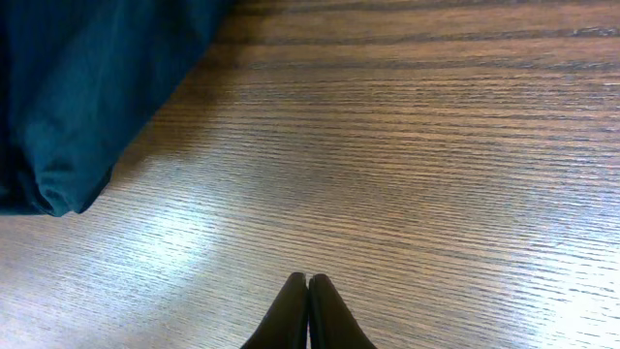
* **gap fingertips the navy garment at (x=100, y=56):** 11.8 cm
